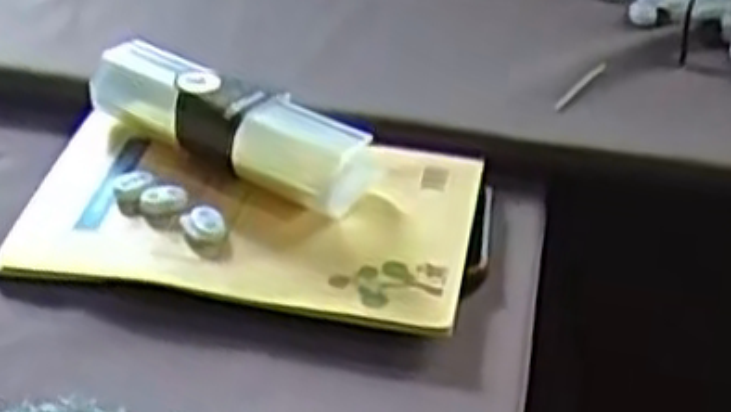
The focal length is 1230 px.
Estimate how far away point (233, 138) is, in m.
0.587
